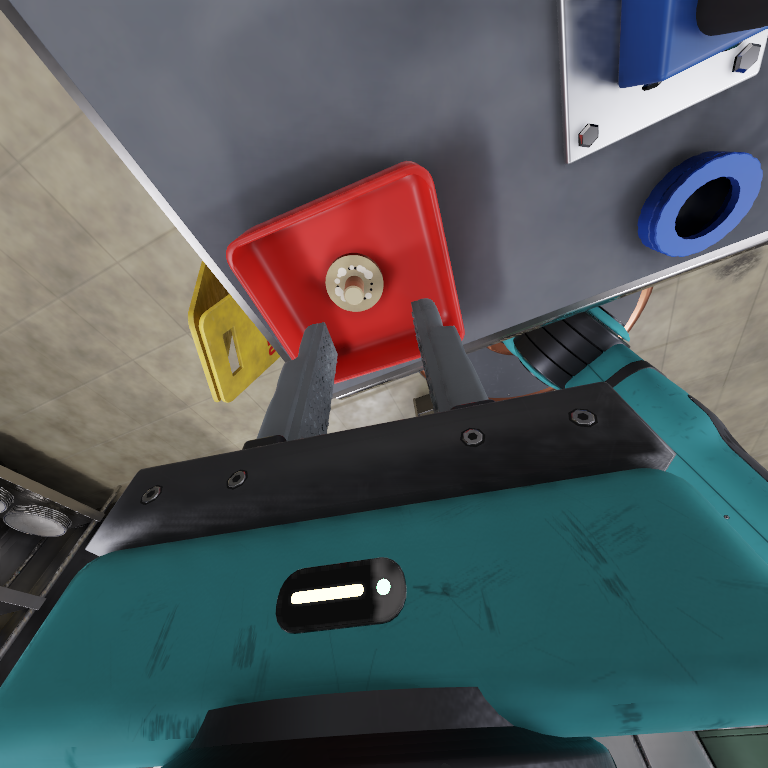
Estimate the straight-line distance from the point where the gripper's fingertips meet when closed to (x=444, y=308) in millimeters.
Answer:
117

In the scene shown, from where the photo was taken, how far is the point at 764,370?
1440 mm

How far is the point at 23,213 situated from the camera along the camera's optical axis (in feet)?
3.042

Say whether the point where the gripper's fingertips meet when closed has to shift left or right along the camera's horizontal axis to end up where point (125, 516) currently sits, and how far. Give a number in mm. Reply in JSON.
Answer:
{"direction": "left", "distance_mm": 49}

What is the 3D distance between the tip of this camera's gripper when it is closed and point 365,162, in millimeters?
118

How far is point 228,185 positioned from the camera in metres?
0.194

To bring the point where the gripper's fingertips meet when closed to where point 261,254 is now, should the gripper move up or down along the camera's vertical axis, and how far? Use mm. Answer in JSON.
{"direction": "up", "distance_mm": 65}

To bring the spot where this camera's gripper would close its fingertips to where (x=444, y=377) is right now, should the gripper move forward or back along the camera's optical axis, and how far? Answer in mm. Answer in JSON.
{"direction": "back", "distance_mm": 56}

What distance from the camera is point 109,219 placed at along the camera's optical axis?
946 mm

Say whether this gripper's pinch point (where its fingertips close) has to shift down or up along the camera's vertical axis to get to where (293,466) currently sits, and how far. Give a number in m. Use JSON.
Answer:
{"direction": "down", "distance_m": 0.045}

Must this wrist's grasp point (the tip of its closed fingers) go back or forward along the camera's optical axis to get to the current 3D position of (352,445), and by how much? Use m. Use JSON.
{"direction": "back", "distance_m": 0.085}

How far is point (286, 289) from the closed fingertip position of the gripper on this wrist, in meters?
0.118

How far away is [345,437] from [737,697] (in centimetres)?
6.1

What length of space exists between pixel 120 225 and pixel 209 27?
3.744 ft

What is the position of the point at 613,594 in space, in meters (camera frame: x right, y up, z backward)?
(0.028, -0.026, -0.037)

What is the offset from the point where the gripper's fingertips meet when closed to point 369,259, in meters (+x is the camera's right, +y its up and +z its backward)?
(-0.005, 0.062, -0.066)

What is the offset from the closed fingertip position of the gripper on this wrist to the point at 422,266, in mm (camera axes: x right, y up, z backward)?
(35, 61, -77)

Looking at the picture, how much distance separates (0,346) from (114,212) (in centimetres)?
84.1

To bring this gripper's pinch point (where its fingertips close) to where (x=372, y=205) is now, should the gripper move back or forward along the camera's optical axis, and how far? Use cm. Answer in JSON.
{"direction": "forward", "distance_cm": 5.0}

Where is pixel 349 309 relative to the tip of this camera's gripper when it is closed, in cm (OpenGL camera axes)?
(-2.1, 3.2, -8.9)
